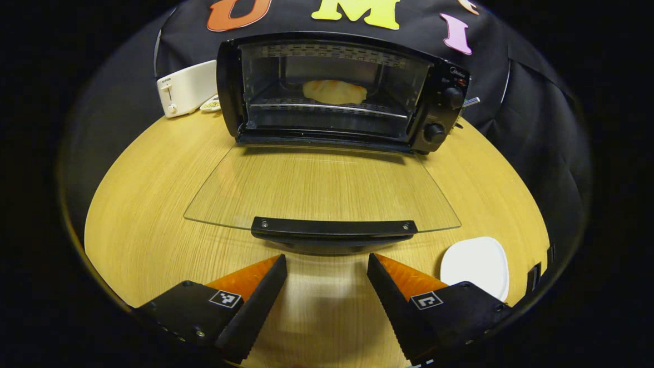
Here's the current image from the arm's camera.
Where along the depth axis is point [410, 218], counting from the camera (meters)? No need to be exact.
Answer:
Roughly 0.17 meters.
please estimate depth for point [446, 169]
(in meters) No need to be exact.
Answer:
Roughly 0.24 meters.
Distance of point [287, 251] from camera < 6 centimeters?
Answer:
No.
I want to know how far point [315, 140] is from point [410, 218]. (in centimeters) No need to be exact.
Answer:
Roughly 16 centimeters.
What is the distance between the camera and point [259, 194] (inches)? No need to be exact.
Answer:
Roughly 7 inches.
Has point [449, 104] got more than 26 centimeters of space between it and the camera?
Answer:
No.
